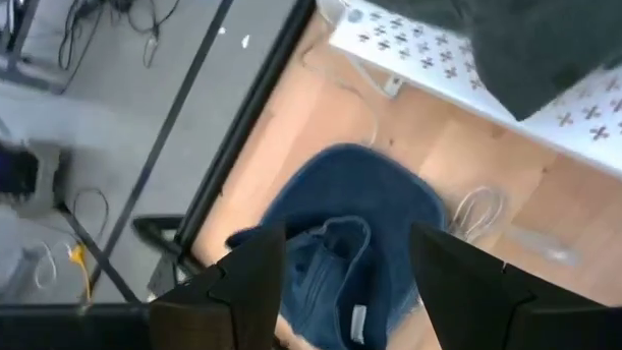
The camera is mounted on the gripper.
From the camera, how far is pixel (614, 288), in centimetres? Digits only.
25.9

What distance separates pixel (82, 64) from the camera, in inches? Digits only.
82.9

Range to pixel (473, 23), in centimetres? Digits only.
16.0

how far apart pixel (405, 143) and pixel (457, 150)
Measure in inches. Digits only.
2.0

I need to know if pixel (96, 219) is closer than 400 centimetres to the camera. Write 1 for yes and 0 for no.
1

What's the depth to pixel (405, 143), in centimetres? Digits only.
34.2

